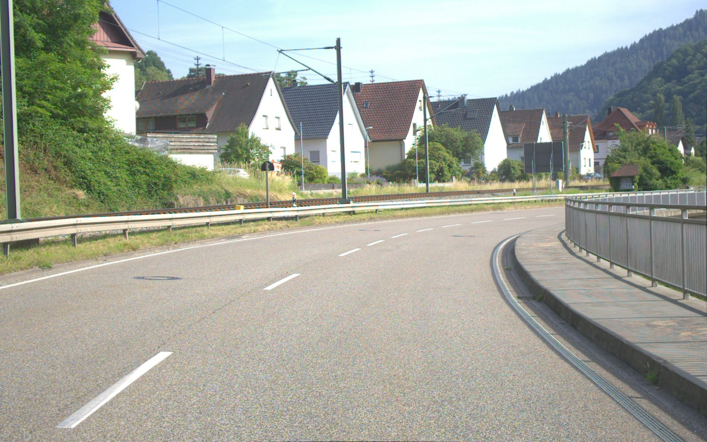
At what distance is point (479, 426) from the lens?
8.30m

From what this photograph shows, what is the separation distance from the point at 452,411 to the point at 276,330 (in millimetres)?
5178

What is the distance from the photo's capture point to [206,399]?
926 centimetres

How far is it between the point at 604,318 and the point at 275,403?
6098 millimetres

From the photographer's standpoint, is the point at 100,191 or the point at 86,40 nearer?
the point at 100,191

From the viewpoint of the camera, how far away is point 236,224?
131 feet

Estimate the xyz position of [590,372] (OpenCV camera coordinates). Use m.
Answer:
(2.10, 1.36, 11.06)

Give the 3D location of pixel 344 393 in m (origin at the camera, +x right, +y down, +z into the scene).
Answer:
(-0.06, 1.35, 9.74)

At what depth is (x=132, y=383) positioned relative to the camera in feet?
32.6

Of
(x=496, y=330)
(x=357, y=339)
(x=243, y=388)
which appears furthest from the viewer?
(x=496, y=330)

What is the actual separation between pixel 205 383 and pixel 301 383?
0.77m

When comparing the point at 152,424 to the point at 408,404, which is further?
the point at 408,404

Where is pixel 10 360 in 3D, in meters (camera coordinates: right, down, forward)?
(-2.99, 1.26, 11.08)

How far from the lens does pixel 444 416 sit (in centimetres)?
880

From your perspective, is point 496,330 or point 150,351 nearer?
point 150,351

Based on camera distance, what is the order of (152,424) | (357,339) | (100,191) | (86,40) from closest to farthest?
(152,424)
(357,339)
(100,191)
(86,40)

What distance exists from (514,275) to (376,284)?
4.20 meters

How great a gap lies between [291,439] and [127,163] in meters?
45.9

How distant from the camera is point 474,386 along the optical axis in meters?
10.2

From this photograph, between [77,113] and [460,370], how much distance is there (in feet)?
141

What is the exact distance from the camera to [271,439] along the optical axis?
778 centimetres

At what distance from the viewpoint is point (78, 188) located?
48006mm

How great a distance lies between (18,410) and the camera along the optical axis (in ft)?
28.3
